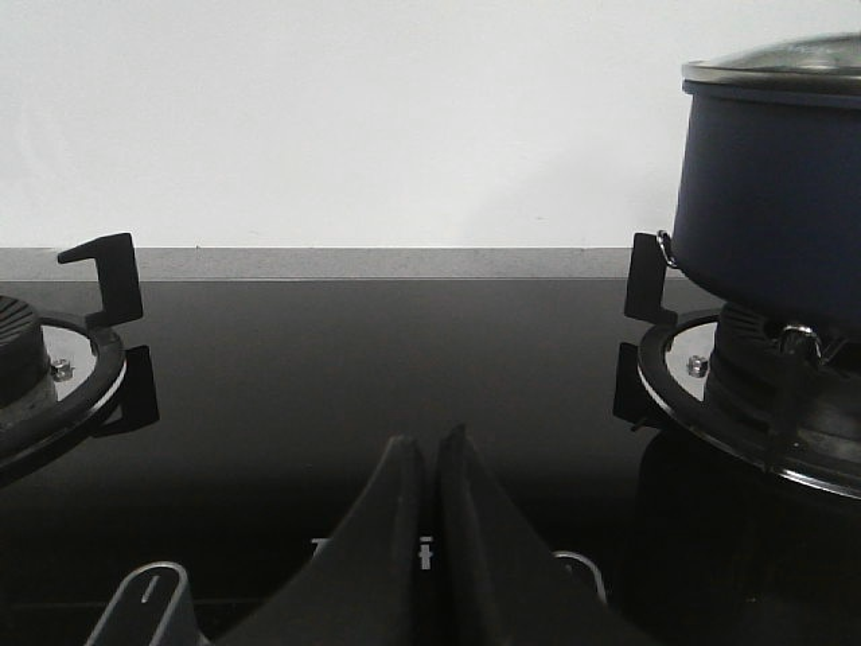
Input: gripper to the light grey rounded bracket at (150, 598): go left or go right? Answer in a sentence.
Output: With respect to the fingers, the light grey rounded bracket at (150, 598) is located on the left.
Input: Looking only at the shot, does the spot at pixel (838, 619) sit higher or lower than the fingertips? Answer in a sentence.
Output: The spot at pixel (838, 619) is lower in the shot.
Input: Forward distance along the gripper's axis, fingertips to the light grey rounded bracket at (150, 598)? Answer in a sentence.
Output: The remaining forward travel before the fingers are even with the light grey rounded bracket at (150, 598) is 1.0 in.
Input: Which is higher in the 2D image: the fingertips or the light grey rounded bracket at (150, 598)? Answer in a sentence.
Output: In the 2D image, the fingertips appear higher than the light grey rounded bracket at (150, 598).
